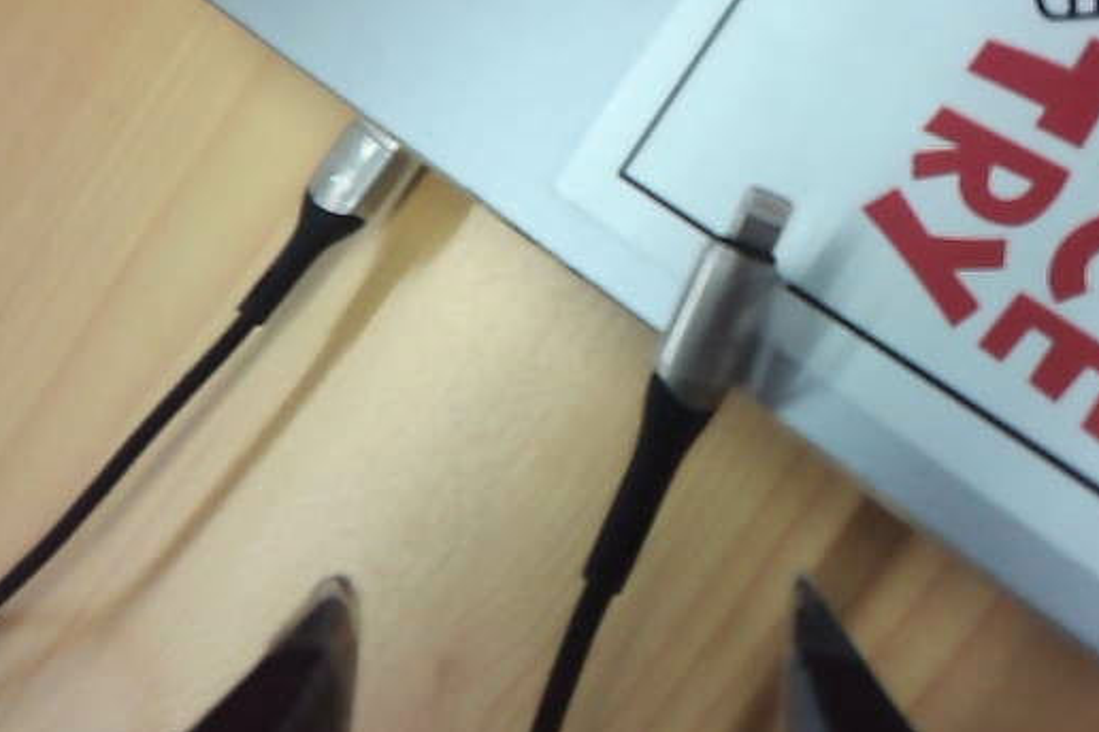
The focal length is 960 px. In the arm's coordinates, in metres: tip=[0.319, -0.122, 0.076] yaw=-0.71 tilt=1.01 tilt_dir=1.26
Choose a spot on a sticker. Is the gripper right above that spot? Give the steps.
Sticker: pixel (976, 128)
Spot straight below the gripper: (750, 630)
Error right in the image ≈ 0.040 m
Error up in the image ≈ 0.054 m
Image right, in the arm's axes = (cos(yaw), sin(yaw)) = (cos(-0.71), sin(-0.71)) = (0.758, -0.652)
Image up, in the arm's axes = (-sin(yaw), cos(yaw)) = (0.652, 0.758)
Move = error right * image right + error up * image up = 0.040 * (0.758, -0.652) + 0.054 * (0.652, 0.758) = (0.066, 0.015) m
Target = tip + move = (0.319, -0.122) + (0.066, 0.015) = (0.385, -0.107) m
Distance to move = sqrt(0.066^2 + 0.015^2) = 0.068 m
Lined up (within 0.02 m)? 0.068 >= 0.02, so no
